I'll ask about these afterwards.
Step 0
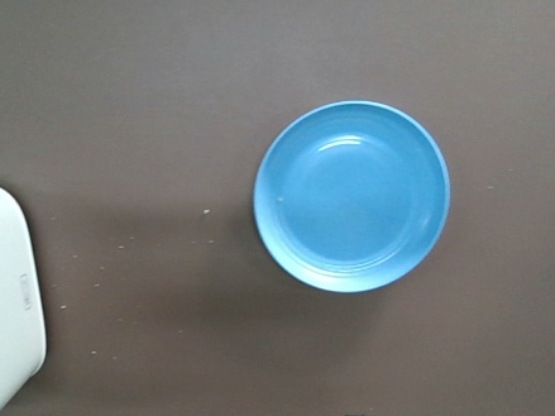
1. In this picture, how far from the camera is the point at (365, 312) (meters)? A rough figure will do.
0.56 m or so.
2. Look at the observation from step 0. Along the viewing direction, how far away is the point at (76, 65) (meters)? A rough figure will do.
Approximately 0.49 m.
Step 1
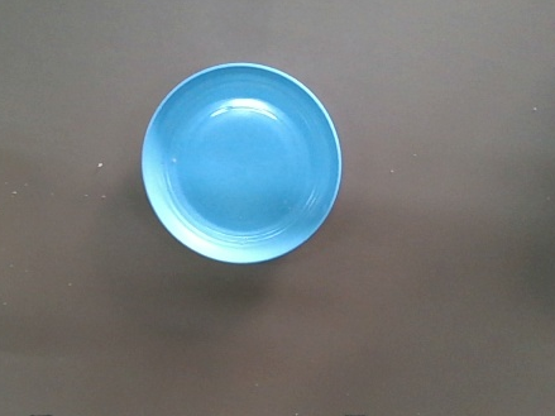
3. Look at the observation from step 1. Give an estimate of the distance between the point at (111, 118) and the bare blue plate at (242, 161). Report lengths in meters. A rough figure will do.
0.14 m
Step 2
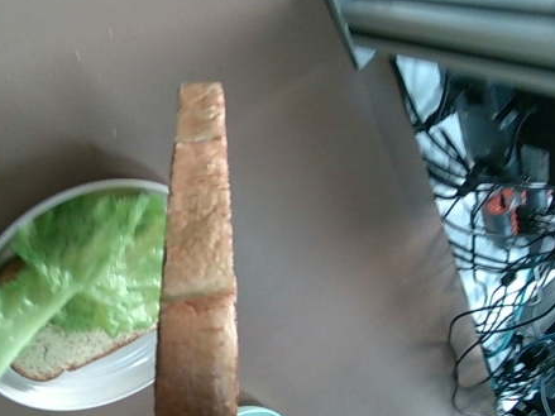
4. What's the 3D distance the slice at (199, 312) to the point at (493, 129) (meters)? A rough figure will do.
Approximately 0.54 m.
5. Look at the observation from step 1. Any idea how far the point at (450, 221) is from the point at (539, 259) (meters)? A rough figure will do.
I'd say 0.10 m.
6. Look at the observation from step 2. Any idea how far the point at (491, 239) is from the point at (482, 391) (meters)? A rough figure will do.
~0.50 m
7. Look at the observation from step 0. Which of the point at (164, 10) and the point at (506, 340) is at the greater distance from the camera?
I'd go with the point at (506, 340).
